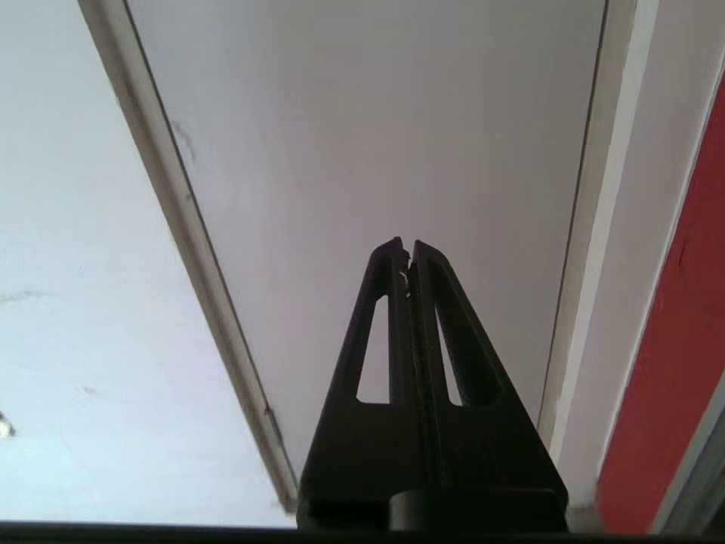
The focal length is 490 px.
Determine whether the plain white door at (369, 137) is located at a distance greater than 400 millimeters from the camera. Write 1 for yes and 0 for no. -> 1
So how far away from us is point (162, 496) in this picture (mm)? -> Roughly 997 millimeters
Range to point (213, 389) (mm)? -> Roughly 811 millimeters
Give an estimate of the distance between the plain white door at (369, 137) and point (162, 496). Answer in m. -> Roughly 0.847 meters
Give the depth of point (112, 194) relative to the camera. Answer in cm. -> Roughly 60.0 centimeters
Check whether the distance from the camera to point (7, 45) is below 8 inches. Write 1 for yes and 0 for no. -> 0
